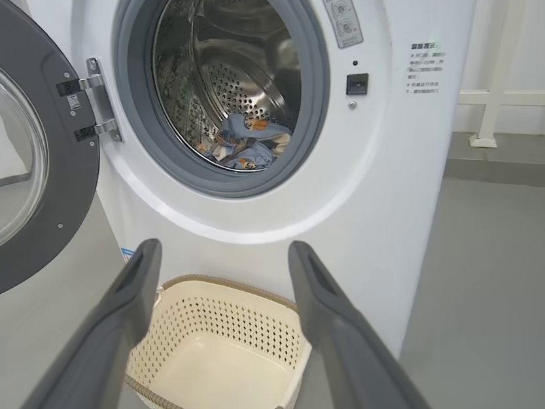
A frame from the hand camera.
how much further is the surface at (235, 102) than the surface at (71, 127) from the cam
Reply in plain English.
=> Measured from the camera, the surface at (235, 102) sits behind the surface at (71, 127) by 33.0 cm.
Please tell me the depth of the surface at (25, 327) as seen from the camera. Reply in plain English.
=> Relative to the camera, the surface at (25, 327) sits at a depth of 62.6 cm.
Where along the depth axis is the surface at (2, 239), counting from the camera? Reply in plain English.
=> Looking through the camera, the surface at (2, 239) is about 39.9 cm away.
Less than 40 cm between the lens and the surface at (520, 214)?
=> no
